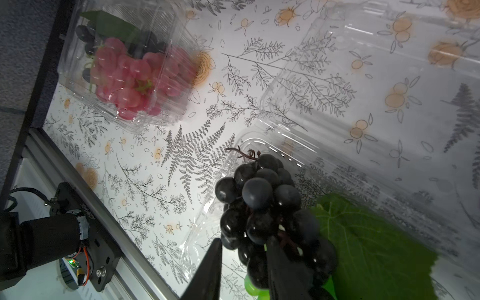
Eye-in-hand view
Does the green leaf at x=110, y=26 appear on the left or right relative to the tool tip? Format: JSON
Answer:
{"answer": "left"}
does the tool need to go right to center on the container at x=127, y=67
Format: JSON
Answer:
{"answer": false}
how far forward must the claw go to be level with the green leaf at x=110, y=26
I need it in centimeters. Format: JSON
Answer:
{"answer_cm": 17.5}
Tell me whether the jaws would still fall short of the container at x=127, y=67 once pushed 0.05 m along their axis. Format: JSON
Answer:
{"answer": true}
